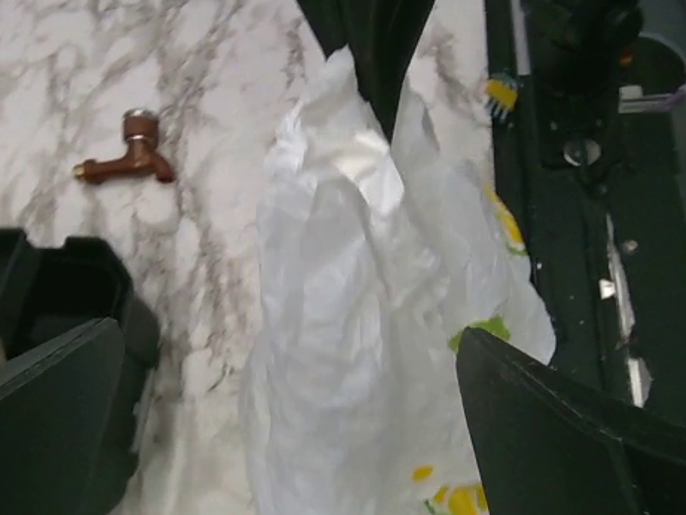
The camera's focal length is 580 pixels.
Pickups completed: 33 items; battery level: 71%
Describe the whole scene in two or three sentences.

A crumpled white plastic bag with yellow and green markings is in the middle of the view, with dark gripper parts around it. Beneath it is a white surface with grey marbling, where a small brown tap fitting lies near a black container. Dark green equipment runs along the right side.

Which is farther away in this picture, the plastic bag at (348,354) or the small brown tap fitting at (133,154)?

The small brown tap fitting

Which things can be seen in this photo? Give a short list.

Plastic bag, brown tap fitting, black container, marbled surface, dark gripper parts

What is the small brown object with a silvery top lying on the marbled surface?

A small tap fitting

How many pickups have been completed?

33 items have been picked up.

